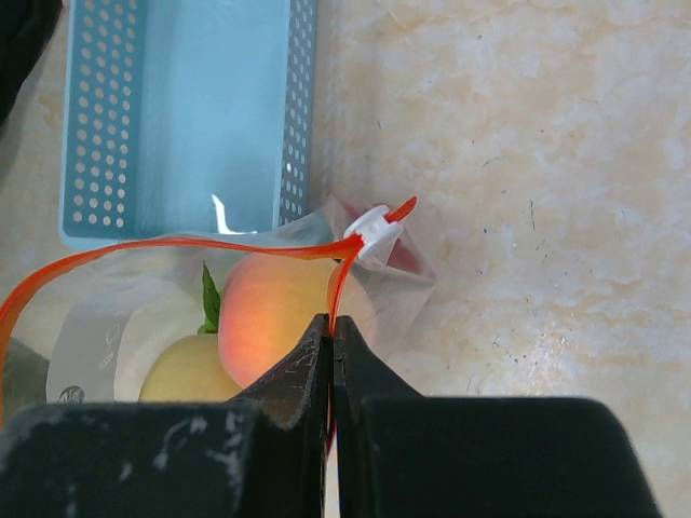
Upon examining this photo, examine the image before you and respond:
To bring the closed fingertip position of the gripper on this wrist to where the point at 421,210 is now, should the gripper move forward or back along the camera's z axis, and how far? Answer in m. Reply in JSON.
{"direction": "forward", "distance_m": 0.218}

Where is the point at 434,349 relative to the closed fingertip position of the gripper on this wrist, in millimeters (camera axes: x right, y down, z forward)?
(80, 54, 212)

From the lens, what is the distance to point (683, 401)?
0.312 metres

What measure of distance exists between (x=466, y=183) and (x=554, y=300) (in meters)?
0.118

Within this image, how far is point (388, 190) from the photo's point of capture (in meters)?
0.375

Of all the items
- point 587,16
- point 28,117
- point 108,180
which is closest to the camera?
point 587,16

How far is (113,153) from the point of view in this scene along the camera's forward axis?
0.411 m

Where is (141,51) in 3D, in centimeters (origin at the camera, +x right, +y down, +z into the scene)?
(-21.3, -22.2, 43.9)

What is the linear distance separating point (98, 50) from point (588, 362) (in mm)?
508

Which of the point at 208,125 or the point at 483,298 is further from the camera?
the point at 208,125

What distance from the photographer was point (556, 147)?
1.114 ft

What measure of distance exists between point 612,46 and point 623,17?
0.92 inches

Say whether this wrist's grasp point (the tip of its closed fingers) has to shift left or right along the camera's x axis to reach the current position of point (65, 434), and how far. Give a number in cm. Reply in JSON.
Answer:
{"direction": "left", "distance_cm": 1.8}

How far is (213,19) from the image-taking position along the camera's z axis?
42.2 cm

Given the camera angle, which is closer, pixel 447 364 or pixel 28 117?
pixel 447 364

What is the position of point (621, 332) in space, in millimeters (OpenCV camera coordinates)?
(214, 55, 324)

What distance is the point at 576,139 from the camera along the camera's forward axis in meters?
0.336

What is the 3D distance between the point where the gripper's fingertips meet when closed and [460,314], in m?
0.231

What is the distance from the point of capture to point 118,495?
29 mm

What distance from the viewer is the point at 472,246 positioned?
13.98 inches

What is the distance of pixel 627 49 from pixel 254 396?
39.5 centimetres

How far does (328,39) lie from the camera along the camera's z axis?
0.393m

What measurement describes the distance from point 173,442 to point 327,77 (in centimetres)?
40.6

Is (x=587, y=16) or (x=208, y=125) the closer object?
(x=587, y=16)

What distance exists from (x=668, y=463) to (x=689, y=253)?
0.159m

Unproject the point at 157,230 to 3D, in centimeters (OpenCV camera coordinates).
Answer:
(-19.3, -3.3, 43.2)

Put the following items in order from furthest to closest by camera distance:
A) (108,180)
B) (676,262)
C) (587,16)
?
(108,180), (587,16), (676,262)
